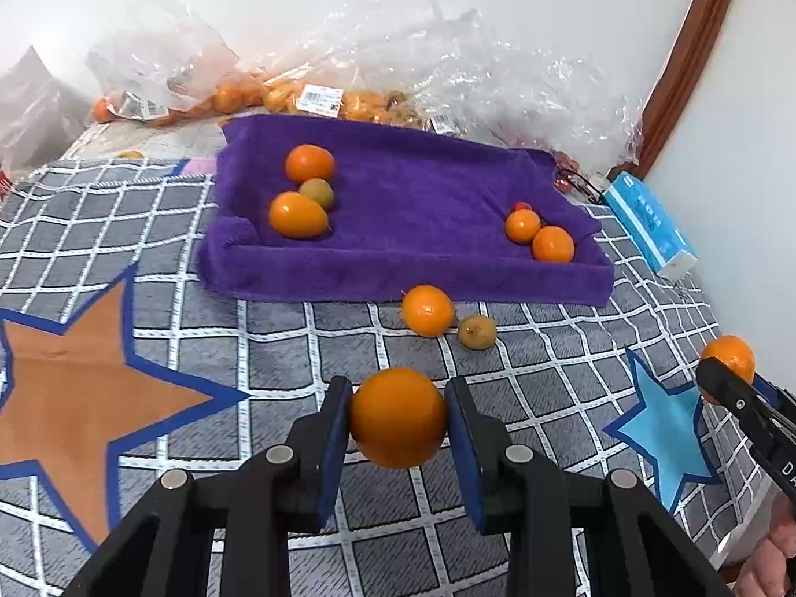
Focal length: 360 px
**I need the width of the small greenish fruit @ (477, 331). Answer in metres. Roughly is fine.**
0.03

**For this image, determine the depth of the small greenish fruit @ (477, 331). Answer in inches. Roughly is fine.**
9

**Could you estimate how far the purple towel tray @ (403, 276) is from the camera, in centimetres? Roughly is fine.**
22

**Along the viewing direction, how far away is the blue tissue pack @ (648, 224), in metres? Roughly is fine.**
0.39

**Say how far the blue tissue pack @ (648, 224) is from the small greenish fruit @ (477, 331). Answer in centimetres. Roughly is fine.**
36

